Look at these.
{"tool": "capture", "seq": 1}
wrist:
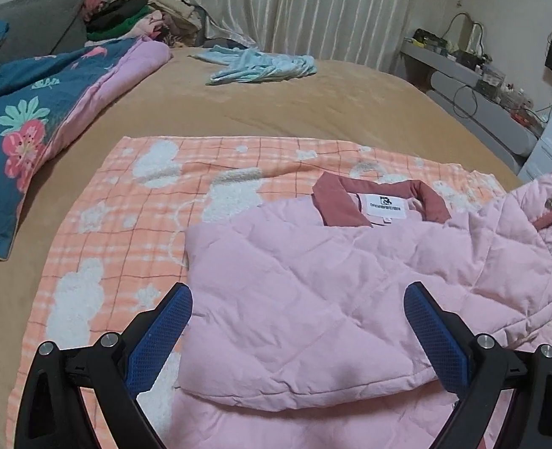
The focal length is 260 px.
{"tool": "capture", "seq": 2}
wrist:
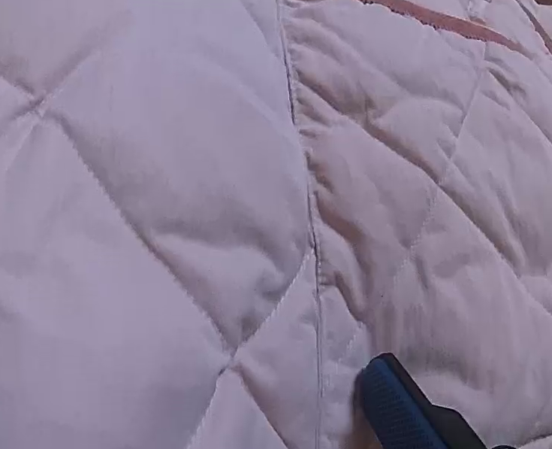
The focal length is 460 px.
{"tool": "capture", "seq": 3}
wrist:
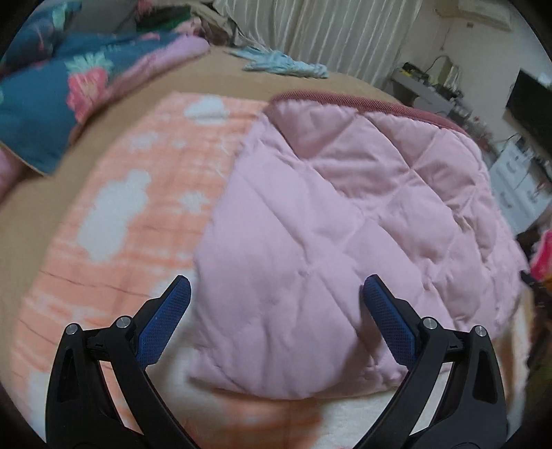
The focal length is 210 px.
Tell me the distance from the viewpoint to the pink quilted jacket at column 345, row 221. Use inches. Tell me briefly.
That's 5.7 inches.
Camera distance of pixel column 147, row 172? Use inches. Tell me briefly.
Pixel column 147, row 172 sits about 10.3 inches away.
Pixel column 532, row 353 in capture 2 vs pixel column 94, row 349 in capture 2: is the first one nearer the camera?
no
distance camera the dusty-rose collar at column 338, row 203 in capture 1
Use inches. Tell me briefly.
It's 14.0 inches away.
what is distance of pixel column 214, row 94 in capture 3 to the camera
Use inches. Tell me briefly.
18.9 inches.
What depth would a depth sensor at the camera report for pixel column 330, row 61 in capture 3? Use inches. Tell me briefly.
About 76.3 inches from the camera.
